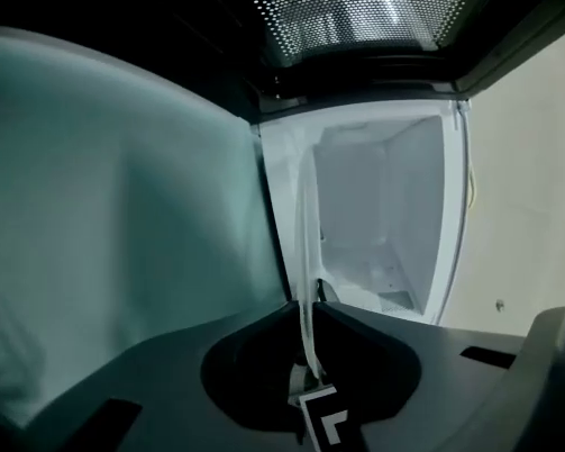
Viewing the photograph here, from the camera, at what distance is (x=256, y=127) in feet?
0.609

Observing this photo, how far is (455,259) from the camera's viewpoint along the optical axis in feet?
0.493

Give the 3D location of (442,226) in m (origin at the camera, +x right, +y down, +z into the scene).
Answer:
(0.186, 0.003, 0.150)

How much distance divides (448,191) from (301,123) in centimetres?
18.4

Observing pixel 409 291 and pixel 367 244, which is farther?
pixel 367 244

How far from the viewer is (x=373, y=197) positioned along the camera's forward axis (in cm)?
39.5

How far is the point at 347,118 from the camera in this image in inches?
5.95

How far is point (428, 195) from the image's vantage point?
0.181 meters

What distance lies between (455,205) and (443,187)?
0.026 metres

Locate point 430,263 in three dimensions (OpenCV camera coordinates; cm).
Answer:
(20.1, 5.5, 18.1)

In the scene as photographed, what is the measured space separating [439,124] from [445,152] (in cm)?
3.2

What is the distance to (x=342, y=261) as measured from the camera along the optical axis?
417 millimetres

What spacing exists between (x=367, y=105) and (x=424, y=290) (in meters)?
0.265

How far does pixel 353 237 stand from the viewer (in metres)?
0.455

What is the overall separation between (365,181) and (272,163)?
299mm

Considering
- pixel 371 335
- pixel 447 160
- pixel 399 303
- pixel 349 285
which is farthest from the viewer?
pixel 349 285

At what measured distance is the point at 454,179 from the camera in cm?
12.8

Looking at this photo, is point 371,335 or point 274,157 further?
point 274,157

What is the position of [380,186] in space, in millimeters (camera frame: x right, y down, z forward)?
(245, -100, 378)

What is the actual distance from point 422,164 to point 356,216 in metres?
0.255

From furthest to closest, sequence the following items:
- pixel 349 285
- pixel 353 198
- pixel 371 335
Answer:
pixel 353 198
pixel 349 285
pixel 371 335

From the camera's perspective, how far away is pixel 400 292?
254 millimetres

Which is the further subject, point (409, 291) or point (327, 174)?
point (327, 174)
